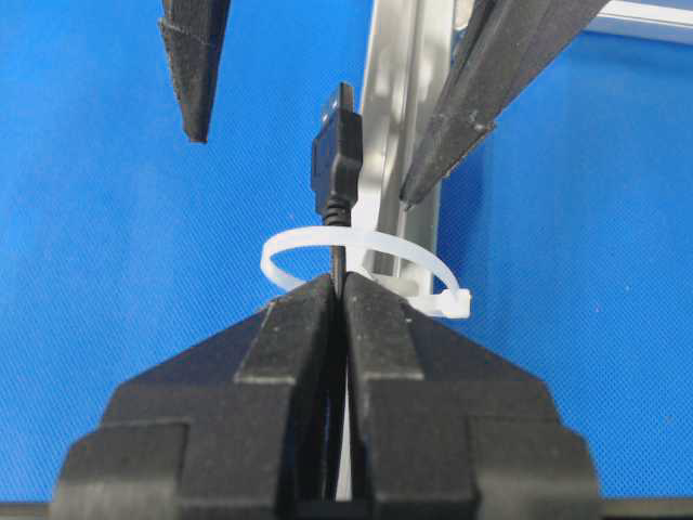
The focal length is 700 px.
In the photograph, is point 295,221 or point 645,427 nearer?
point 645,427

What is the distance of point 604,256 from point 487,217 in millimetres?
43

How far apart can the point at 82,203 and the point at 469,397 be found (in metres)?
0.202

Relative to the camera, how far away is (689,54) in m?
0.289

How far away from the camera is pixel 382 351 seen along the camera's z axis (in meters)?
0.099

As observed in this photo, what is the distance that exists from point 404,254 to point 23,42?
0.199 metres

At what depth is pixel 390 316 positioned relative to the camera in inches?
4.65

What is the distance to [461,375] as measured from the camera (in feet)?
0.292

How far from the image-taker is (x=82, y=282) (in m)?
0.237

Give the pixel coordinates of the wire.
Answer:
(338,164)

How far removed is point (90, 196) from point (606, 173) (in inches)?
7.47

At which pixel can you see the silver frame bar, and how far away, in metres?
(401,119), 0.237 metres

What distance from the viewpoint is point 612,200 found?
0.260 metres

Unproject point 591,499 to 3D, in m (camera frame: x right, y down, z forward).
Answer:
(0.024, 0.022, 0.068)

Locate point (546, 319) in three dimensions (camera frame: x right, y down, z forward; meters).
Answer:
(0.069, 0.017, 0.239)

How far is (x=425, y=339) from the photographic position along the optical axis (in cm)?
10.6

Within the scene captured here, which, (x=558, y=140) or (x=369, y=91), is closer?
(x=369, y=91)

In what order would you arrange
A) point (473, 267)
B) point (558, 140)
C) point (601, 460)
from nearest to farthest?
point (601, 460) → point (473, 267) → point (558, 140)

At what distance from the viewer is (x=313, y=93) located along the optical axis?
10.76 inches
